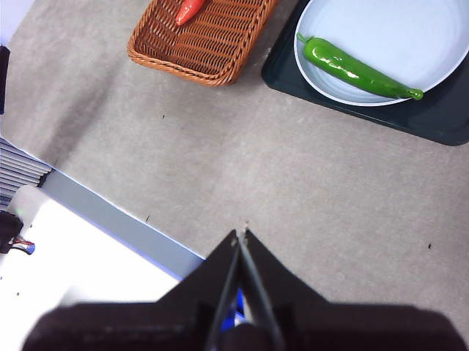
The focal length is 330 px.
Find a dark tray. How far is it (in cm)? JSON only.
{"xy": [437, 118], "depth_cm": 36.4}
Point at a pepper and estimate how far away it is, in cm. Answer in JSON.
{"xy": [325, 55], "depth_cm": 40.1}
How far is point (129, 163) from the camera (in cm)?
50.2
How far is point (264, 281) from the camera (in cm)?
8.8
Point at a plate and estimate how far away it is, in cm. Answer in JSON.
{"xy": [414, 40], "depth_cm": 39.4}
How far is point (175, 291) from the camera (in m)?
0.084
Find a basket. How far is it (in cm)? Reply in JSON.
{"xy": [206, 51], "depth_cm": 49.2}
